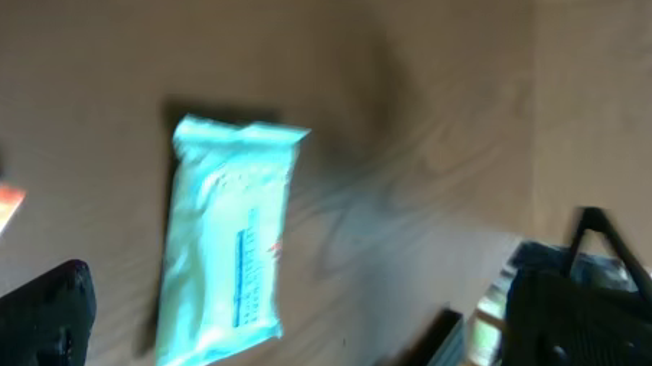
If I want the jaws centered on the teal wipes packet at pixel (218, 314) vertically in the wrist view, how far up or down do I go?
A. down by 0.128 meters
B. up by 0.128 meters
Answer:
A
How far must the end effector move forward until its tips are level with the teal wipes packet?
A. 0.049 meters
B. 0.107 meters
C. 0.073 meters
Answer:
B
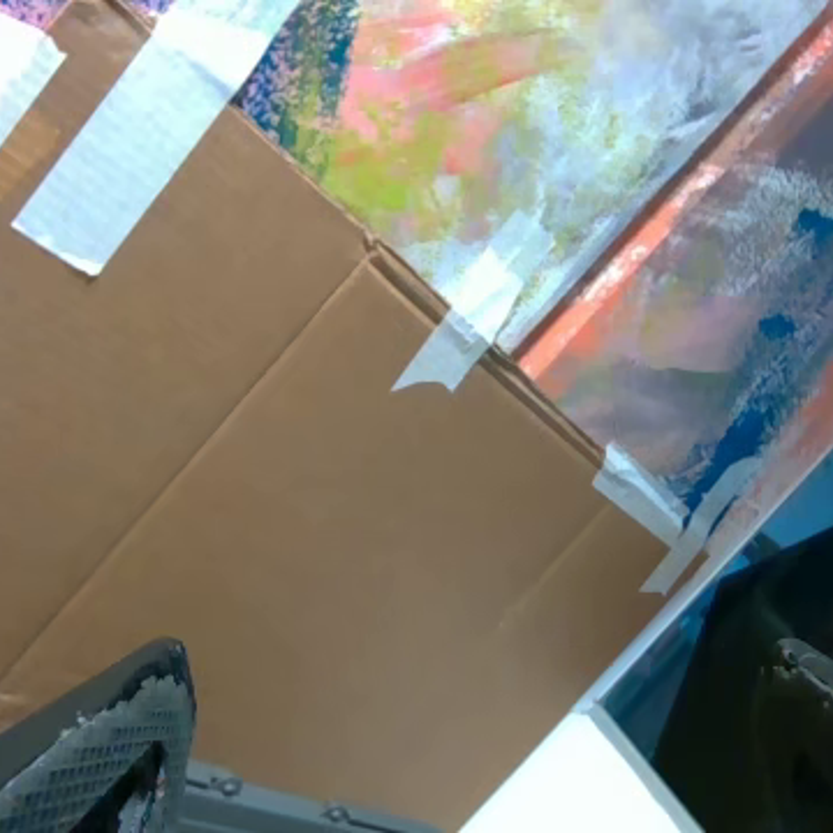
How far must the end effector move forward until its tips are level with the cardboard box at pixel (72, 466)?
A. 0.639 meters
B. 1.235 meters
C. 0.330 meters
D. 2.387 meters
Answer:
C
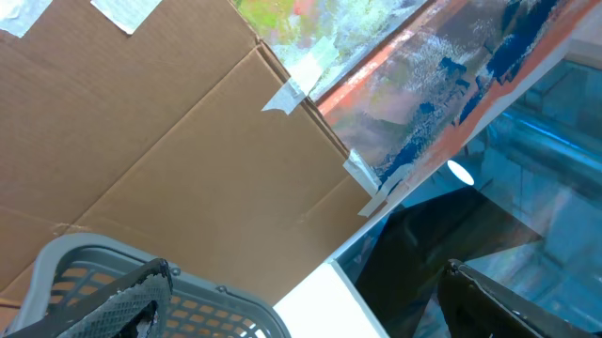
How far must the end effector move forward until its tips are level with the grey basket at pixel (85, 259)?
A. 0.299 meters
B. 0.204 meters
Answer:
B
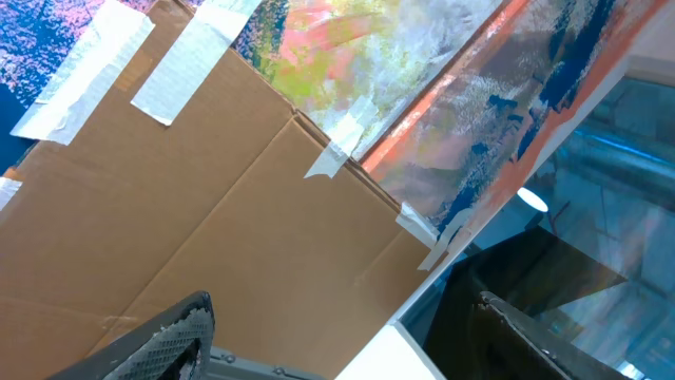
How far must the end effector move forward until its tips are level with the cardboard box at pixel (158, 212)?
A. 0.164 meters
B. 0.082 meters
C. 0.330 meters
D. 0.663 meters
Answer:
C
